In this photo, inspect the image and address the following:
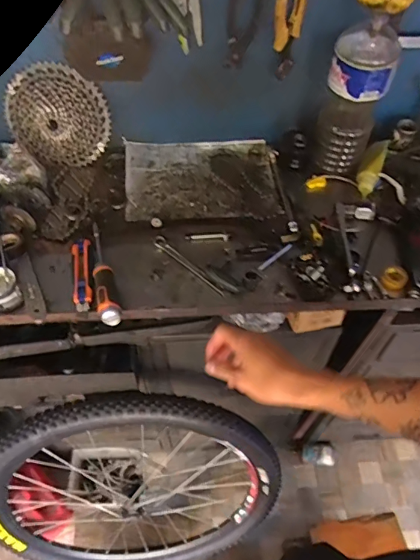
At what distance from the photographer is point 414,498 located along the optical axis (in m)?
1.409

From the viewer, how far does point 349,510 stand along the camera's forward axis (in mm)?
1433

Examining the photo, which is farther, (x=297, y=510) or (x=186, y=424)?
(x=297, y=510)

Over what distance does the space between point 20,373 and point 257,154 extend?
65.2 centimetres

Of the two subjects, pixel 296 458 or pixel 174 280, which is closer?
pixel 174 280

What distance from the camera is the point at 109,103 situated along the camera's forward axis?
32.92 inches

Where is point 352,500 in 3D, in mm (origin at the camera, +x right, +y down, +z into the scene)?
(460, 709, 1439)

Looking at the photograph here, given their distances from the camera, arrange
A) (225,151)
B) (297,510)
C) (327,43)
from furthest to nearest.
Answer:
(297,510) → (225,151) → (327,43)

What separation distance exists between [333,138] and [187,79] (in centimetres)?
29.2

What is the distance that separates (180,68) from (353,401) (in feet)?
2.090

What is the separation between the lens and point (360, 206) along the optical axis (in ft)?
2.771

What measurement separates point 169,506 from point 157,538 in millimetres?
155

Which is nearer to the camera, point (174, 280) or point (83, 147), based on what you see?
point (174, 280)

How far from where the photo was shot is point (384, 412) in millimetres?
451

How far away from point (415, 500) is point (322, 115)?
4.037 feet

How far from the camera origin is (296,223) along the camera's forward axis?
2.687 ft

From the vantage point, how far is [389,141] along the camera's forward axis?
89.4cm

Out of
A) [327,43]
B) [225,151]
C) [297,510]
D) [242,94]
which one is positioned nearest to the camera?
[327,43]

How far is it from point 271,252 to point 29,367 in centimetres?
51.3

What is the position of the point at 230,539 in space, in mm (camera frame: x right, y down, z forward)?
(53, 687, 1183)

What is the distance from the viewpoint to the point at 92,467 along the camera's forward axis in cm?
138.2

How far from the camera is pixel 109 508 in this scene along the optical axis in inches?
40.72

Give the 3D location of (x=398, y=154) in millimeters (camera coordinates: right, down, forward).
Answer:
(380, -252, 899)
